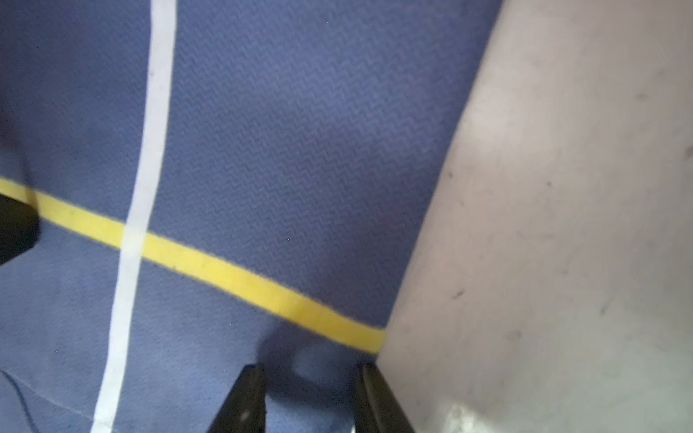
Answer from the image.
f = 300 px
- pixel (86,373) distance from viewpoint (metres): 0.11
- farthest of pixel (35,416) and pixel (193,121): pixel (35,416)
- pixel (289,126) camera range (metres): 0.08
- range pixel (464,341) to pixel (292,120) (metres): 0.08
